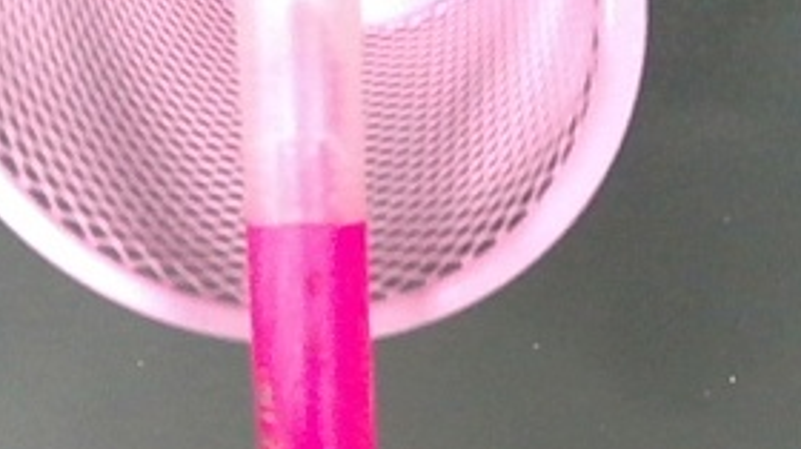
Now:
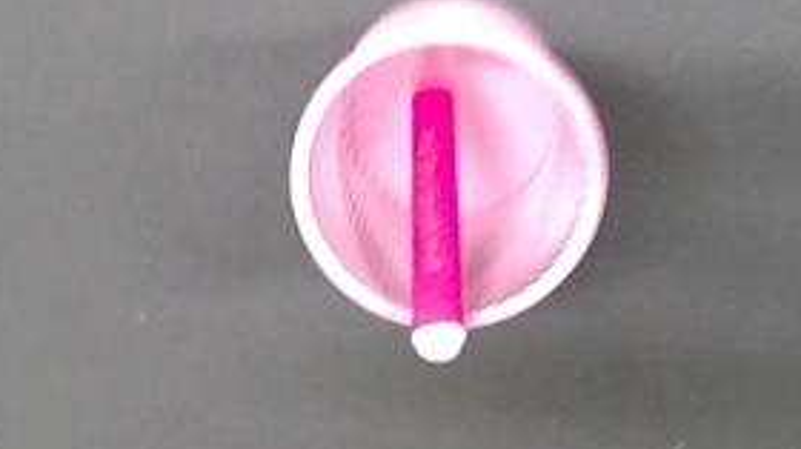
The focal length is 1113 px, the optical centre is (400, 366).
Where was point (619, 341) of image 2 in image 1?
[649, 227]
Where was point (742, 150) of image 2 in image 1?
out of view
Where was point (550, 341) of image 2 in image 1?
hidden
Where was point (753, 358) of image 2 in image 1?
out of view
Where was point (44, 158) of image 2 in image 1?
out of view
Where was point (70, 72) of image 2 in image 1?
out of view
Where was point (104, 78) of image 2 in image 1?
out of view
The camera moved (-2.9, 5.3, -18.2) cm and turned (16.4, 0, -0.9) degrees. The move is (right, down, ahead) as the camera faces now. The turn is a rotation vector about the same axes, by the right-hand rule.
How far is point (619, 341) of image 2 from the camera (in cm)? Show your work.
Match in image 1: (649, 227)
Lens distortion: small
With the camera's turn undone = (649, 227) rotated by (-16.4, 0, 0.9) degrees = (650, 552)
Parallax in y = 552 − 341 = 211 px
Pixels from centre = 552 − 366 = 186 px
Depth = (focal length × move down − pixels from centre × move ahead) ÷ parallax = (1113 × 5.3 − 186 × (-18.2)) ÷ 211 = (5898.9 − (-3385.2)) ÷ 211 = 9284.1 ÷ 211 = 44.0 cm
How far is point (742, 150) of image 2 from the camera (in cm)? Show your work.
Match in image 1: out of view, so can't triangulate
Depth by eye ≈ 40.8 cm
